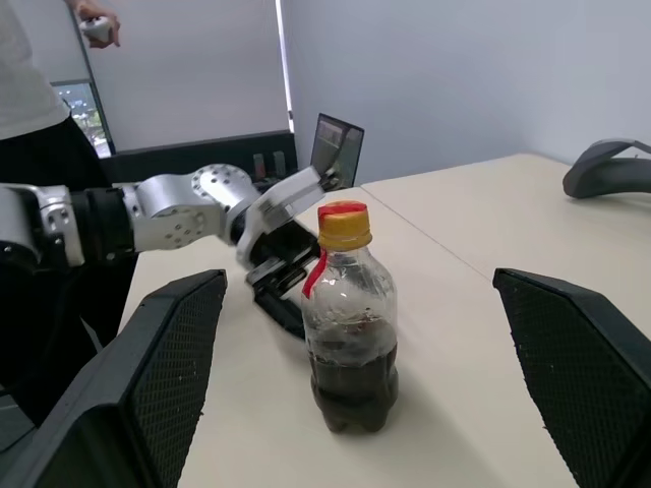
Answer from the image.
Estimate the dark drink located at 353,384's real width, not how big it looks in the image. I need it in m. 0.058 metres.
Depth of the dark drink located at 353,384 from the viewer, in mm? 252 millimetres.
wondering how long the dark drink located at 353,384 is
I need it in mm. 150 millimetres.
